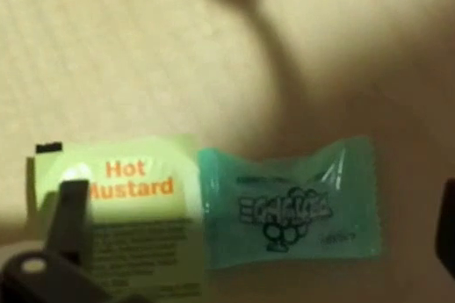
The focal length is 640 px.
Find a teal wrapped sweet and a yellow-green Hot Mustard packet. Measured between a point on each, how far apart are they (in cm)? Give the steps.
Teal wrapped sweet: pixel (295, 210), depth: about 19.2 cm
Yellow-green Hot Mustard packet: pixel (142, 245), depth: about 17.8 cm
Offset in the image plane: about 4.6 cm
Depth offset = 19.2 - 17.8 = 1.4 cm
Distance = sqrt(offset in the image plane^2 + depth offset^2) = sqrt(4.6^2 + 1.4^2) = 4.8 cm
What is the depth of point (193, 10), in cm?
21.7
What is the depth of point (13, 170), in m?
0.201
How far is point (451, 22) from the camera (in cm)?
22.0
